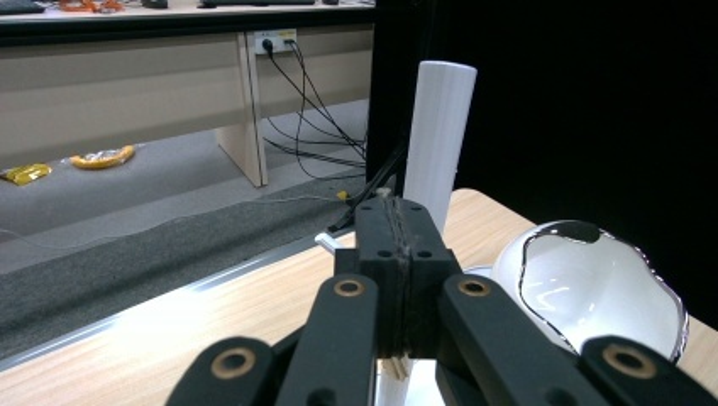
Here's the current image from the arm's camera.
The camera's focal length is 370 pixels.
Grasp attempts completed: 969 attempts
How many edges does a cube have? Twelve edges
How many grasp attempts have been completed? 969 attempts
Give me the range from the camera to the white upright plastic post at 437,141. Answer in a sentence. From where the picture was taken, the white upright plastic post at 437,141 is about 13.4 centimeters away.
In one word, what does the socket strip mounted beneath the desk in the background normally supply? Electricity
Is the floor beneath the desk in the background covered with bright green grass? No, the floor is grey.
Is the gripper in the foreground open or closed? It is closed.
